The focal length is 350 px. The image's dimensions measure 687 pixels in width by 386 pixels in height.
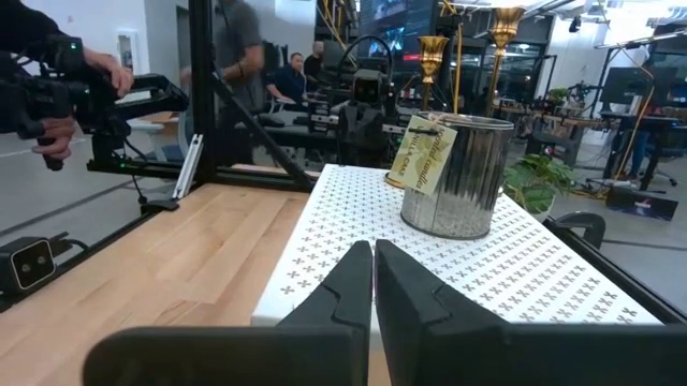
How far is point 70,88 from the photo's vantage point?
2.173 feet

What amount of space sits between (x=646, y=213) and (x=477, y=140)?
4.095m

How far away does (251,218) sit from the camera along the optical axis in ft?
2.046

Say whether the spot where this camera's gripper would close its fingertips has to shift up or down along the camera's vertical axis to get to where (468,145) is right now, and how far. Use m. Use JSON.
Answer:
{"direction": "up", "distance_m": 0.054}

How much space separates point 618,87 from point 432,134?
440.2cm

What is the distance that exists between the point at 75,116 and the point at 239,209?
43.0 centimetres

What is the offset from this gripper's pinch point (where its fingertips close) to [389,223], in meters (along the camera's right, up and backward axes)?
(0.029, -0.005, -0.181)

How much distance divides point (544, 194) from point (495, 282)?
0.501 m

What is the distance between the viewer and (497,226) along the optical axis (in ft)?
0.969

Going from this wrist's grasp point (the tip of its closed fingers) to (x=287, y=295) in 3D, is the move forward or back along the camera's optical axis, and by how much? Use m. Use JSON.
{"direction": "forward", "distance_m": 0.076}

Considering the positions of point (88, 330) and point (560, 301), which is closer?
point (560, 301)

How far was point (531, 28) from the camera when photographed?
4.597m

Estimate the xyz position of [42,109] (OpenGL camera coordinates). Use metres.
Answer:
(-0.537, 0.154, -0.616)

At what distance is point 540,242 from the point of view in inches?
10.62

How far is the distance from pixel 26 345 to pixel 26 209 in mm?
2528

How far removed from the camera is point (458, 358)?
48 mm

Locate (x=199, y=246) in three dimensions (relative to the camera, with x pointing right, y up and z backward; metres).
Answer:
(-0.211, -0.075, -0.511)

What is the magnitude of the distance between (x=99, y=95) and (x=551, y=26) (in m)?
5.360

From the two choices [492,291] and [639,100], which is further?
[639,100]

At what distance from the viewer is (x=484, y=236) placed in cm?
27.6

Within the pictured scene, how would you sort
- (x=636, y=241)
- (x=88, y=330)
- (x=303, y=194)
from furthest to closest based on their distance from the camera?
(x=636, y=241) > (x=303, y=194) > (x=88, y=330)

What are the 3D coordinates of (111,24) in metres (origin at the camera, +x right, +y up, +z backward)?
(-2.989, 2.223, -4.447)

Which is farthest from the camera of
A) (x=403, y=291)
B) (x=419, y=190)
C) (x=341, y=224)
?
(x=341, y=224)

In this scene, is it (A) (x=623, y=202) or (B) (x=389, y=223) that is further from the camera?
(A) (x=623, y=202)

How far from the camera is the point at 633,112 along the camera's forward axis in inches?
136.64

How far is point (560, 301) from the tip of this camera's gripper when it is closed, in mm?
153

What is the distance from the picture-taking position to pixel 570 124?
4.043m
